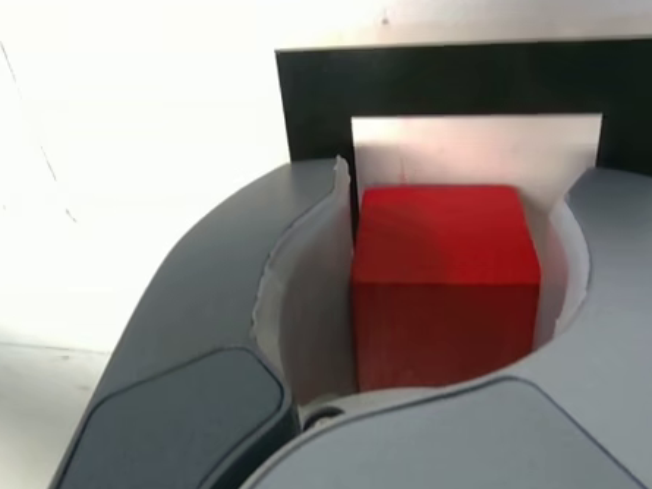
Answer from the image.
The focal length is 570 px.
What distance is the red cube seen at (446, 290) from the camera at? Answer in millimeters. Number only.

122

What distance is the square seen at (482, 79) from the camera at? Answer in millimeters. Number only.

134

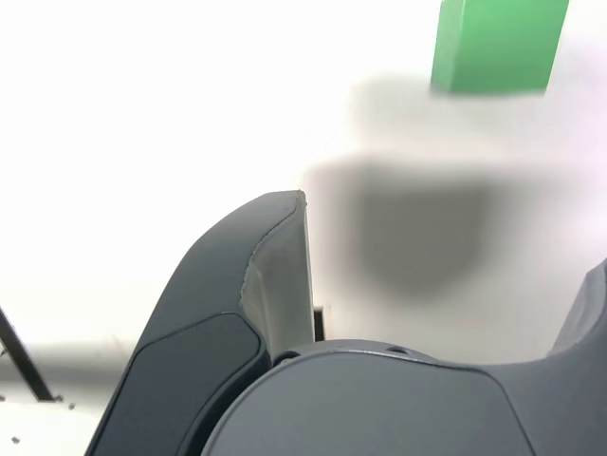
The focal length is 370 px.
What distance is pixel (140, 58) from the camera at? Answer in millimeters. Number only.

205

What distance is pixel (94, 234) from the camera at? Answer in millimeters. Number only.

262

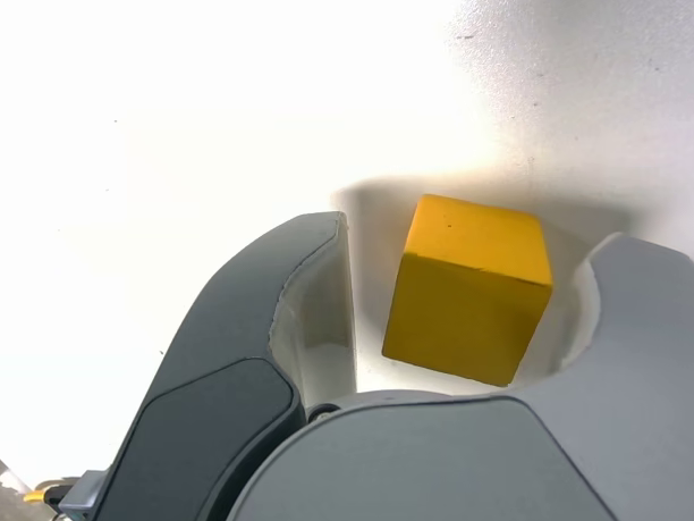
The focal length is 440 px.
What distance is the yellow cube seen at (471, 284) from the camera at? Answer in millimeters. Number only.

120

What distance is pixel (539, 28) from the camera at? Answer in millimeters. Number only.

117

